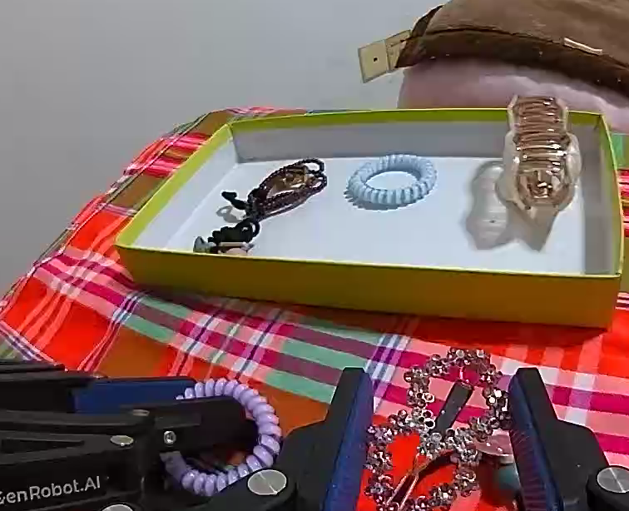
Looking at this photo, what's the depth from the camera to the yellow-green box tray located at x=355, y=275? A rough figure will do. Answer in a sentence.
The camera sees the yellow-green box tray located at x=355, y=275 at a depth of 23 centimetres.
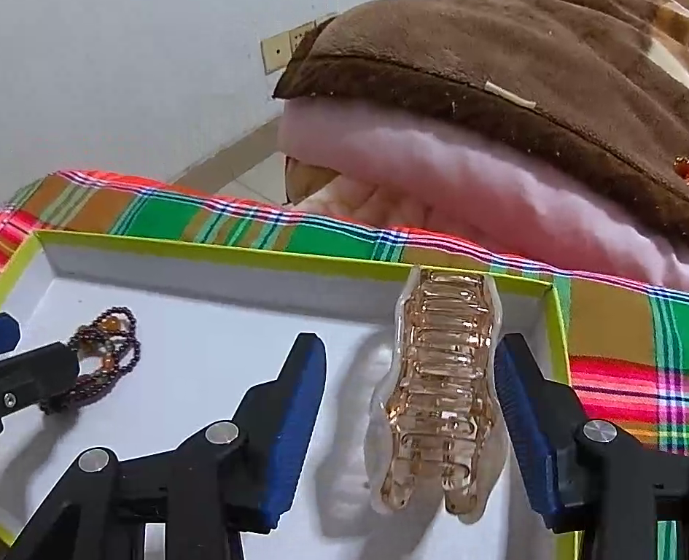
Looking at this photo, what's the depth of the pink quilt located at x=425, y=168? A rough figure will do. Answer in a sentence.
The camera sees the pink quilt located at x=425, y=168 at a depth of 31 centimetres.
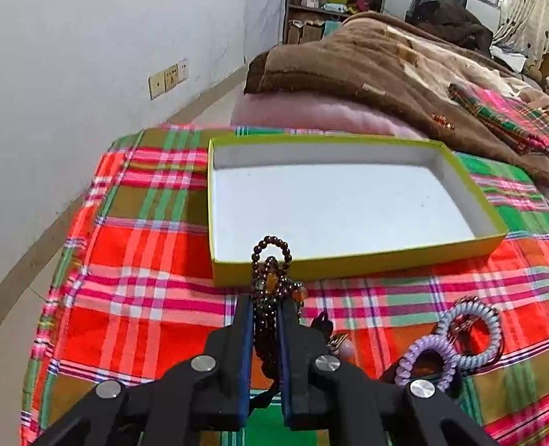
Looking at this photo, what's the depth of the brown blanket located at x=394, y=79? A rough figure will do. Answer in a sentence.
The camera sees the brown blanket located at x=394, y=79 at a depth of 54 centimetres.
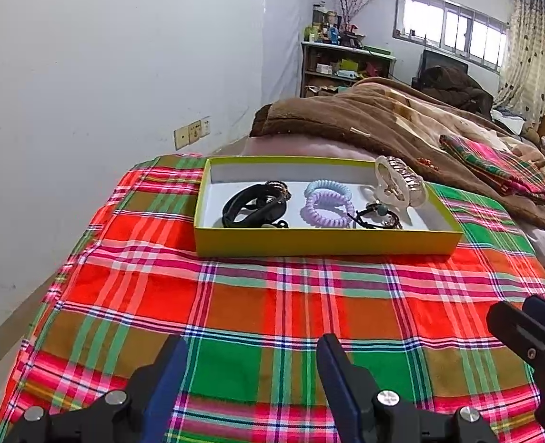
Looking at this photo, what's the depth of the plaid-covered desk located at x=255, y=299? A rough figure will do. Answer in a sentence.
The camera sees the plaid-covered desk located at x=255, y=299 at a depth of 22 centimetres.
